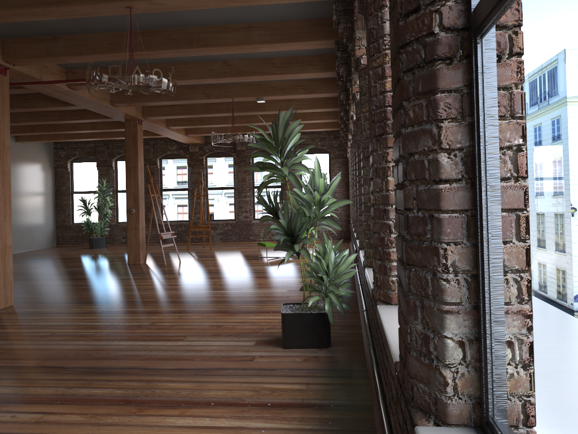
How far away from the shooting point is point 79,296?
23.0 ft

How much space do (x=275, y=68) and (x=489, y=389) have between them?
6.63 metres

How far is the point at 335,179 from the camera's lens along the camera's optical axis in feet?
13.3

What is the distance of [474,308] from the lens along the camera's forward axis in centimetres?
126

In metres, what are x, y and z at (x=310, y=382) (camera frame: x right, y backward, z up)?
(0.15, -3.49, -1.32)

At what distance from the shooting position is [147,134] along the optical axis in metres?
13.7

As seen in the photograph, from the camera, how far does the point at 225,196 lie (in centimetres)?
1553

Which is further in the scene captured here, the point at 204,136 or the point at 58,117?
the point at 204,136

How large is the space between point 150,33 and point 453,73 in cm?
548

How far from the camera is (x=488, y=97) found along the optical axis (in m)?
1.16

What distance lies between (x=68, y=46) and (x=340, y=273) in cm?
447

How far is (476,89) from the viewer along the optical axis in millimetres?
1231

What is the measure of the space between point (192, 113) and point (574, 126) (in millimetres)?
10214

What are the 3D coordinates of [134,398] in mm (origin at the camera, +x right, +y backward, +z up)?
(-1014, -3285, -1344)

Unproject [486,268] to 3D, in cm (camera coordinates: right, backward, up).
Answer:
(48, -121, -18)

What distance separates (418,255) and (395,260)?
140cm

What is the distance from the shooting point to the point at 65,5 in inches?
182

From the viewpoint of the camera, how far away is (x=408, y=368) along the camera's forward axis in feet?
4.62

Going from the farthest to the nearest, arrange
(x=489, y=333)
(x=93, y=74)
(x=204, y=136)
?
(x=204, y=136)
(x=93, y=74)
(x=489, y=333)

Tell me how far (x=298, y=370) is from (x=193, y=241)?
12112 mm

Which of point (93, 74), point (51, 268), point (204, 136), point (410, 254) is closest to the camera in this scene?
point (410, 254)

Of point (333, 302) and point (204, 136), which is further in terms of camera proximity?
point (204, 136)

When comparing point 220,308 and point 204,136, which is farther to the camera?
point 204,136
